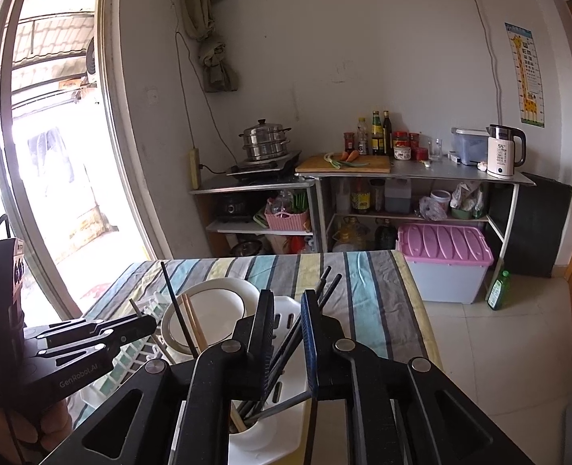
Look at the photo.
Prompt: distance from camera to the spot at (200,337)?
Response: 23 centimeters.

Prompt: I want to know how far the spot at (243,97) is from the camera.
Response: 145 centimeters.

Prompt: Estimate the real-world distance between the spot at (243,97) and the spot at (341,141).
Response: 71 centimeters.

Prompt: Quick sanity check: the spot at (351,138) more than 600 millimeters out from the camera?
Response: Yes.

